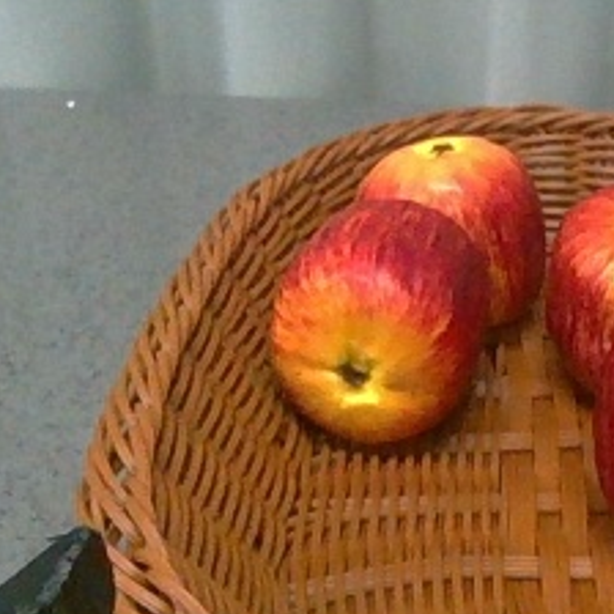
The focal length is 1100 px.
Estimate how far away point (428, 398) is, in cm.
32.7
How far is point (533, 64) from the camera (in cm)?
66.5
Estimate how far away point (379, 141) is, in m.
0.429
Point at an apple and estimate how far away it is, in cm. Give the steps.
Position in the image: (379, 305)
Edge pixels: (378, 201), (378, 442)
Apparent size = 442 - 201 = 241 px
Physical size ≈ 7.4 cm
Distance from the camera = focal length × physical size / apparent size = 1100 × 7.4 / 241 = 33.8 cm
